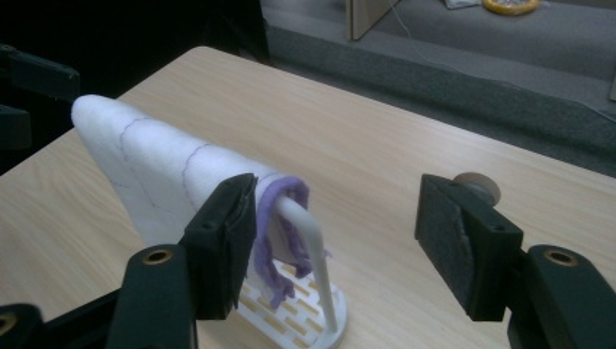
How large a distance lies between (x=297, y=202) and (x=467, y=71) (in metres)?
1.555

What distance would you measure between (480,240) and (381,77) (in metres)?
1.506

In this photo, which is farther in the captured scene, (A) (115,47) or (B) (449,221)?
(A) (115,47)

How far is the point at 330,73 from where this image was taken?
154.0cm

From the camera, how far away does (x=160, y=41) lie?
121.2cm

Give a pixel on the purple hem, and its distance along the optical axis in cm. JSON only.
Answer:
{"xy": [263, 214], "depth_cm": 11.1}

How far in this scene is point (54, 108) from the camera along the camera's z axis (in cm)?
108.8

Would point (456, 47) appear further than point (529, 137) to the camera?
Yes

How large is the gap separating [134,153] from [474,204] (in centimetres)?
14.8

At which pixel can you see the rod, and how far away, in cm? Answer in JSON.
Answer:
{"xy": [313, 240], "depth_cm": 12.9}

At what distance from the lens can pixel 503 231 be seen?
0.220ft

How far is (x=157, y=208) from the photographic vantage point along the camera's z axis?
0.623ft

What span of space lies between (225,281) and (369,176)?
31.0cm

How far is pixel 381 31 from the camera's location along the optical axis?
1702 mm

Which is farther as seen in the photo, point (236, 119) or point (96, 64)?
point (96, 64)

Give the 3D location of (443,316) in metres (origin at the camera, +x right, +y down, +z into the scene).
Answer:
(0.116, 0.120, 0.266)

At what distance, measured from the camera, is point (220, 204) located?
7.8 centimetres

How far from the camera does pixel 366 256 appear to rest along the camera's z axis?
1.007 feet

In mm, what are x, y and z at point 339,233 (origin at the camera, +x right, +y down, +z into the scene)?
(33, 61, 326)
